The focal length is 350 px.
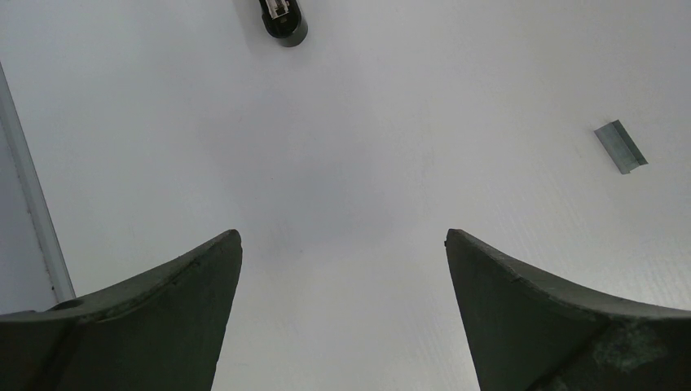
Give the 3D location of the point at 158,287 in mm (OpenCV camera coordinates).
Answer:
(-46, 22, 85)

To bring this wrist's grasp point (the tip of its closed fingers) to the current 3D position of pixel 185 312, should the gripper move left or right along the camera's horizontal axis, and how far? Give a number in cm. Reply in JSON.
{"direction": "left", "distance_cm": 4.3}

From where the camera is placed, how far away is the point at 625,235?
228 millimetres

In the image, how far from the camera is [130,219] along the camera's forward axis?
283 mm

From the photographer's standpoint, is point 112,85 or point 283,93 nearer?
point 283,93

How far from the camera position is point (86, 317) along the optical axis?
6.2 centimetres

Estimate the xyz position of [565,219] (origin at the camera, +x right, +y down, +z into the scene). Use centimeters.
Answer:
(14.6, 1.4, 23.5)

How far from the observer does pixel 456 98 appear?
0.822 ft

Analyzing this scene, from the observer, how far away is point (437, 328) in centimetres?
24.2

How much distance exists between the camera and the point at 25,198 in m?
0.305

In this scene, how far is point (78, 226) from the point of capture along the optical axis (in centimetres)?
28.9

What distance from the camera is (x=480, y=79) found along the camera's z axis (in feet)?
0.816

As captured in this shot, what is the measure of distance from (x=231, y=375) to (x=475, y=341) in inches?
8.33

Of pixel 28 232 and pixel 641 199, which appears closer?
pixel 641 199

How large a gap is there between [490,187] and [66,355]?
238 mm

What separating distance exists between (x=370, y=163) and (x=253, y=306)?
13.8 cm

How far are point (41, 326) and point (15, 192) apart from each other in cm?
35.4

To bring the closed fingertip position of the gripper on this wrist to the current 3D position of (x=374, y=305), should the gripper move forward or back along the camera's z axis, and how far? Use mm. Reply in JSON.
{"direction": "forward", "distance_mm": 100}

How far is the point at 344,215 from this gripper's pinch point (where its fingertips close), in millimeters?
108

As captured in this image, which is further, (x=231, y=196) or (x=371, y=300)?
(x=231, y=196)

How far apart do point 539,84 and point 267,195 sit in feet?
0.691

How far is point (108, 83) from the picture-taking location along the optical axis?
0.963ft

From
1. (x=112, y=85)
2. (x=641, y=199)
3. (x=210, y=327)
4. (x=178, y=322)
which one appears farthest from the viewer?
(x=112, y=85)

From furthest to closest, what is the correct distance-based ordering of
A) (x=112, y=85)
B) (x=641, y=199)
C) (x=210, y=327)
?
(x=112, y=85) > (x=641, y=199) > (x=210, y=327)

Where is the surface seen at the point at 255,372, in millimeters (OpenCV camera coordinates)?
(-69, 129, 259)

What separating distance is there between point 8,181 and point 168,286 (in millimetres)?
337

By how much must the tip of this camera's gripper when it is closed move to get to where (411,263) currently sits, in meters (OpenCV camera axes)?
(0.046, 0.028, 0.098)
